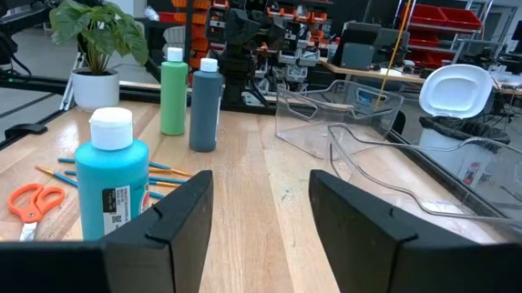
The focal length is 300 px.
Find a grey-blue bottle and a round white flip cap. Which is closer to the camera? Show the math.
Grey-blue bottle: at (207, 82), depth ≈ 47.6 cm
Round white flip cap: at (112, 119), depth ≈ 19.6 cm
Comparison: 19.6 < 47.6
Closer to the camera: round white flip cap
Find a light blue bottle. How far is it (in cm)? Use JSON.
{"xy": [112, 157], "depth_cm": 19.6}
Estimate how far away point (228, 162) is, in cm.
50.1
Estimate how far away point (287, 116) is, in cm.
59.9
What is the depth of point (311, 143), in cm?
57.7
